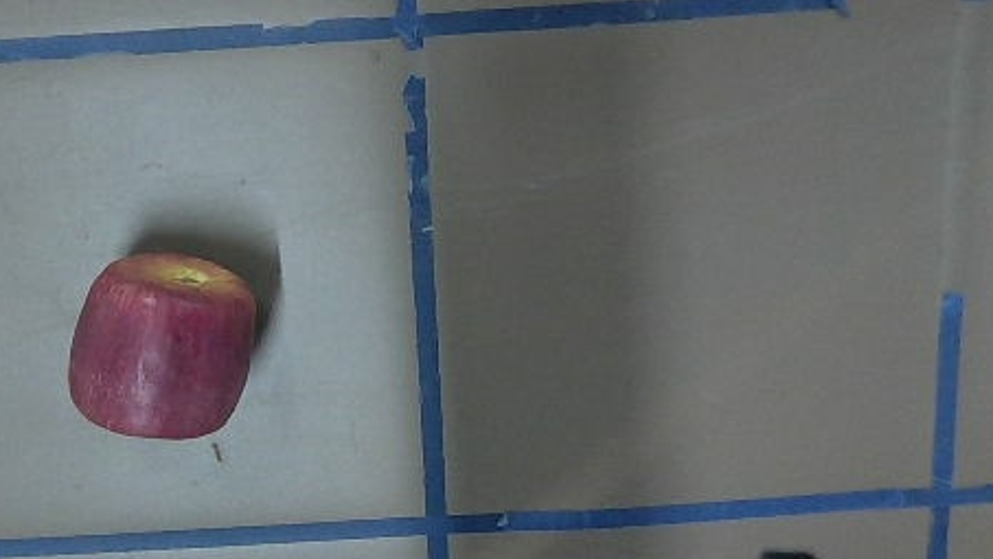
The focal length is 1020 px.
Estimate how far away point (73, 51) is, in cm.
44.0
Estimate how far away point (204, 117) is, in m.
0.446
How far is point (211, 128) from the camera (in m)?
0.447
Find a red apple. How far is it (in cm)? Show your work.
Pixel: (163, 340)
Edge pixels: (144, 436), (180, 255)
Size in the image = sqrt((180 - 144)**2 + (436 - 255)**2) = 185 px
True size ~ 7.8 cm
Distance = focal length * true size / size in the image = 1020 * 7.8 / 185 = 43.0 cm
